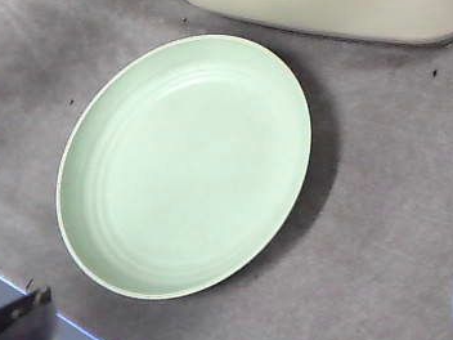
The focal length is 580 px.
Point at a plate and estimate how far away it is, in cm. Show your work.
Pixel: (183, 166)
Opposite edges: (82, 269), (285, 66)
Size in pixels = sqrt((285 - 82)^2 + (269 - 66)^2) = 287 px
Physical size: about 19.9 cm
Depth = focal length * physical size / size in pixels = 580 * 19.9 / 287 = 40.2 cm
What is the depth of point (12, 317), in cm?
11.0
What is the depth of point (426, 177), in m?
0.356
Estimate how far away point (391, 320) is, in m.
0.334
